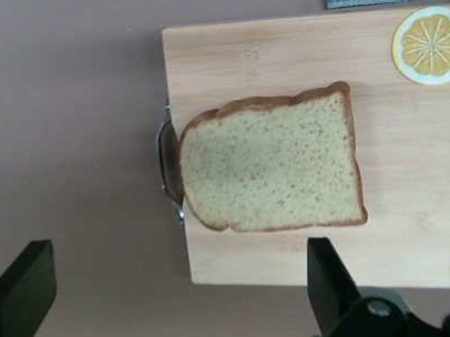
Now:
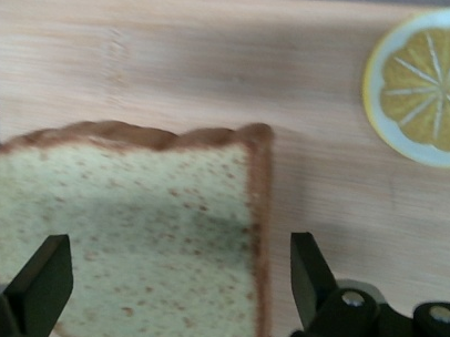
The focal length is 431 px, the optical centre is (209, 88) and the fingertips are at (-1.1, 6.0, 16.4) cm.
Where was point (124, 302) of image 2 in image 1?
[278, 198]
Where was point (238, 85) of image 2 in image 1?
[325, 63]
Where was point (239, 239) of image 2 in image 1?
[342, 143]
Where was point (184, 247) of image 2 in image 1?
[312, 156]
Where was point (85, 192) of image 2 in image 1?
[249, 138]
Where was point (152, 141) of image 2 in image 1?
[284, 101]
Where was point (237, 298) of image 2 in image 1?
[345, 177]
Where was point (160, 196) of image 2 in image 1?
[295, 130]
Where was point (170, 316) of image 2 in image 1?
[306, 199]
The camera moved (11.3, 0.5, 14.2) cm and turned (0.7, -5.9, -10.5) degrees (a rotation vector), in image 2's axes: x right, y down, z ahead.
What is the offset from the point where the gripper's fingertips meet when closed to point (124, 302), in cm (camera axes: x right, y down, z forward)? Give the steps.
In image 1: (278, 198)
Lens distortion: small
Without the rotation = (278, 198) rotated by (-0.7, 5.9, 10.5) degrees = (302, 221)
Shift in x = 302 - 124 = 178 px
Pixels from centre = 302 - 209 = 93 px
Depth = (focal length * move right - pixels from centre * move ahead) / shift = (431 * 11.3 - 93 * 14.2) / 178 = (4870.3 - 1320.6) / 178 = 3549.7 / 178 = 19.9 cm
Right of the camera = (x - centre x) * depth / focal length = (124 - 209) * 19.9 / 431 = -3.9 cm
Down from the camera = (y - centre y) * depth / focal length = (302 - 88) * 19.9 / 431 = 9.9 cm
Offset = (right, down, depth) - fingertips = (-3.9, 9.9, 19.9) - (-1.1, 6.0, 16.4) = (-2.8, 3.9, 3.5) cm
Between the fingers? no
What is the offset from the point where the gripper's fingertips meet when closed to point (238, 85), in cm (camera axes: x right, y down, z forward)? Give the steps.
In image 1: (325, 63)
Lens distortion: small
Without the rotation = (325, 63) rotated by (-0.7, 5.9, 10.5) degrees = (376, 94)
Shift in x = 376 - 238 = 138 px
Pixels from centre = 376 - 209 = 167 px
Depth = (focal length * move right - pixels from centre * move ahead) / shift = (431 * 11.3 - 167 * 14.2) / 138 = (4870.3 - 2371.4) / 138 = 2498.9 / 138 = 18.1 cm
Right of the camera = (x - centre x) * depth / focal length = (238 - 209) * 18.1 / 431 = 1.2 cm
Down from the camera = (y - centre y) * depth / focal length = (85 - 88) * 18.1 / 431 = -0.1 cm
Offset = (right, down, depth) - fingertips = (1.2, -0.1, 18.1) - (-1.1, 6.0, 16.4) = (2.3, -6.1, 1.7) cm
Between the fingers? no
